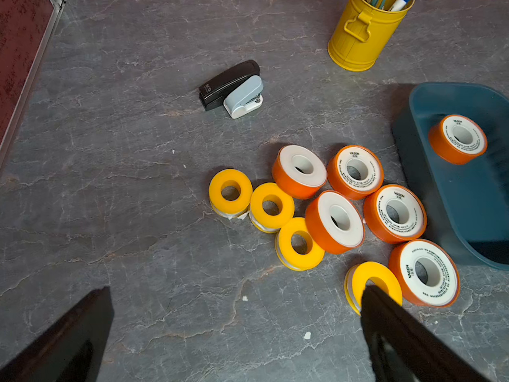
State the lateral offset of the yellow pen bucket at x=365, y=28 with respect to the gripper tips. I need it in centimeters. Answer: 20.6 cm right
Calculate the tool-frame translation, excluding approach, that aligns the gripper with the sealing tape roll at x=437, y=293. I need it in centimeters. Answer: 23.8 cm right; 18.4 cm down
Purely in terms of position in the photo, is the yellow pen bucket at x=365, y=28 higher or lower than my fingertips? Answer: higher
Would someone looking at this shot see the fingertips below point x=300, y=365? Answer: no
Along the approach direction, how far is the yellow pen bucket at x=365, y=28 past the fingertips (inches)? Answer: 15.0 in
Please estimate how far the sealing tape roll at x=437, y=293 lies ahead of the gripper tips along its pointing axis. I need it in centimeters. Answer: 13.7 cm
